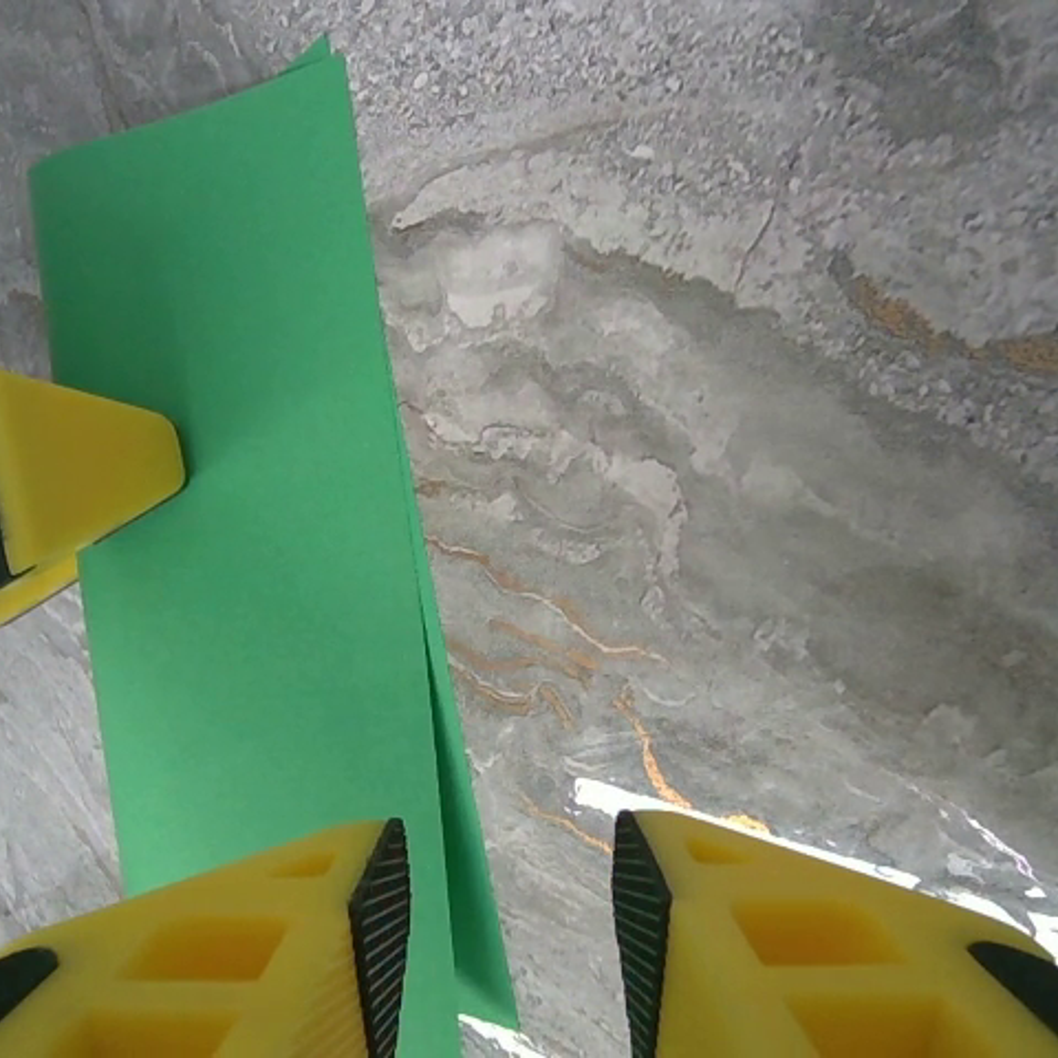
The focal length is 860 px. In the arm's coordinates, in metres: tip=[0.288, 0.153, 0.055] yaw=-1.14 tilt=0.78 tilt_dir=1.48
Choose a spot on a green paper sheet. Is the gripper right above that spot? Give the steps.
Green paper sheet: pixel (274, 695)
Going straight down, the gripper lands at: (704, 747)
Error right in the image ≈ -0.092 m
Error up in the image ≈ -0.005 m, after correcting for the viewing angle (in raw pixels, the point is above the landing spot)
Image right, in the arm's axes = (cos(yaw), sin(yaw)) = (cos(-1.14), sin(-1.14)) = (0.418, -0.909)
Image up, in the arm's axes = (-sin(yaw), cos(yaw)) = (0.909, 0.418)
Move = error right · image right + error up · image up = -0.092 · (0.418, -0.909) + (-0.005) · (0.909, 0.418) = (-0.043, 0.082) m
Target = tip + move = (0.288, 0.153) + (-0.043, 0.082) = (0.245, 0.235) m
Length of the move = √((-0.043)² + 0.082²) = 0.093 m
Lined up (within 0.02 m)? 0.093 ≥ 0.02, so no
